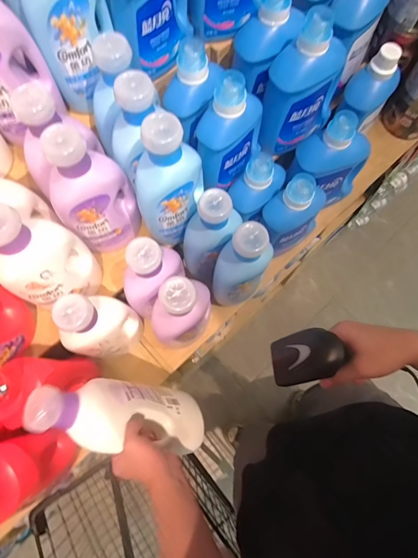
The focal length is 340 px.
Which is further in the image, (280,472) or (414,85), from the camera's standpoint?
(414,85)

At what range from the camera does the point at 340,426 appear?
2.081 feet

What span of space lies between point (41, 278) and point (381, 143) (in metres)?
1.108

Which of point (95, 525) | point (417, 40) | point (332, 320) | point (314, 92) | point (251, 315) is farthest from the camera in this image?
point (332, 320)

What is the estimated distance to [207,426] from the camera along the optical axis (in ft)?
5.027

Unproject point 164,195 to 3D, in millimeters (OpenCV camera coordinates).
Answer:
(-80, -148, 610)

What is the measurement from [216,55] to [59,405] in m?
0.822

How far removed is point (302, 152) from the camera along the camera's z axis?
2.625ft

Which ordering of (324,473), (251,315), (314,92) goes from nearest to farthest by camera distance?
(324,473) → (314,92) → (251,315)

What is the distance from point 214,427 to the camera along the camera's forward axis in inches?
60.33

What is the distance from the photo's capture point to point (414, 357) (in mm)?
437

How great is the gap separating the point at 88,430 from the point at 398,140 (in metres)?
1.181

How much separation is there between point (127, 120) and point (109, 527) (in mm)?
1109

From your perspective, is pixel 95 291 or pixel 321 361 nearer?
pixel 321 361

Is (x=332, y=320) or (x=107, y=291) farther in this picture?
(x=332, y=320)

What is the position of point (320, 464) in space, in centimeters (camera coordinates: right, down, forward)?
(19.4, 32.2, 59.8)

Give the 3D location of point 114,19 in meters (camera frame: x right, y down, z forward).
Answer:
(-0.180, -0.493, 0.652)

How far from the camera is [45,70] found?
24.23 inches

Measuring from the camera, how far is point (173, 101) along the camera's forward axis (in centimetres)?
70.7

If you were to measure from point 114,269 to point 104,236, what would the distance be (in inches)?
3.90

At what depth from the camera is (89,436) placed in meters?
0.539

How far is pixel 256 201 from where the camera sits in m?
0.773

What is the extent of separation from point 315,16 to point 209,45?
0.894ft
